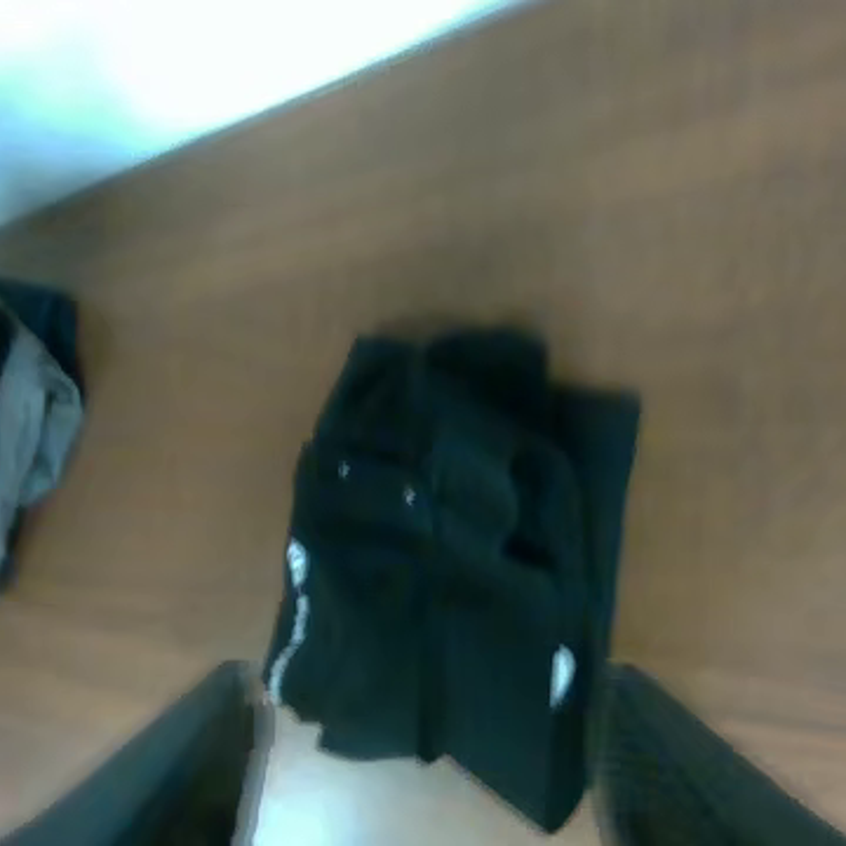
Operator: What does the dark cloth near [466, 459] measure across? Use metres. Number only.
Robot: 0.177
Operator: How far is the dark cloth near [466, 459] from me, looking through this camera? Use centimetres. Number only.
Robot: 36.2
